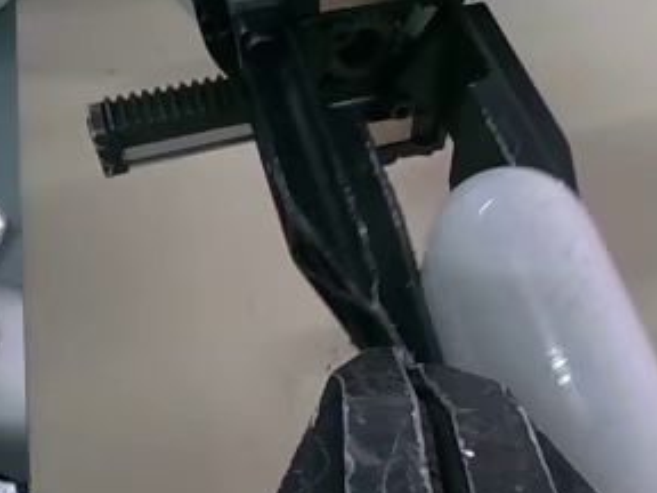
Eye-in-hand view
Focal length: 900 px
* **the point at [439, 325] camera depth:** 114 millimetres
* **proximity winner the case at pixel [569, 345] vs the point at [311, 455]:** The point at [311, 455]
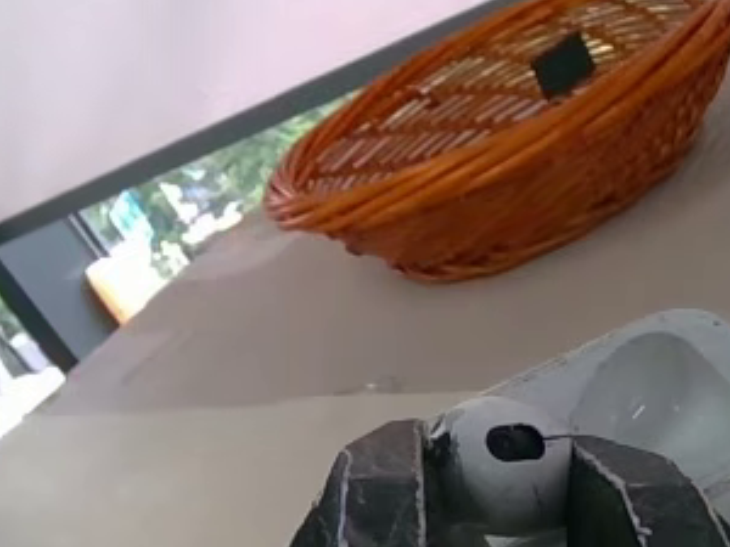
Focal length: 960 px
* **the white earbud at pixel [497, 465] camera depth:** 92 millimetres
* **proximity winner the point at [164, 341] vs the point at [264, 113]:** The point at [164, 341]
